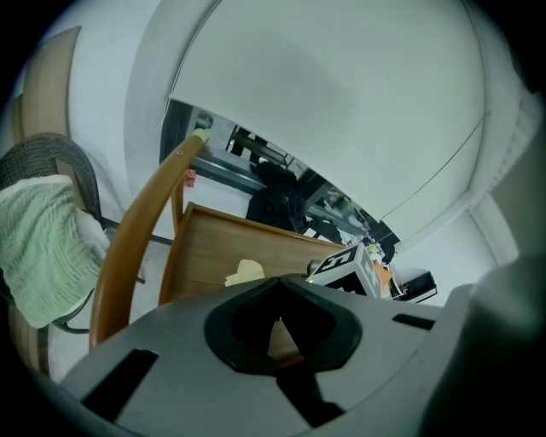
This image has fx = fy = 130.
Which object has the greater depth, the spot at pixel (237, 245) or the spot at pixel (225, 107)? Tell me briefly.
It would be the spot at pixel (225, 107).
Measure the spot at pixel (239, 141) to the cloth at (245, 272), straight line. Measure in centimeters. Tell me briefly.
About 131.1 cm, straight-line.
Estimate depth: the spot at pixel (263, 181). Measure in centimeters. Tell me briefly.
The spot at pixel (263, 181) sits about 90.2 cm away.
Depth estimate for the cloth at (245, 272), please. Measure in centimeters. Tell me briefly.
Estimated at 20.5 cm.
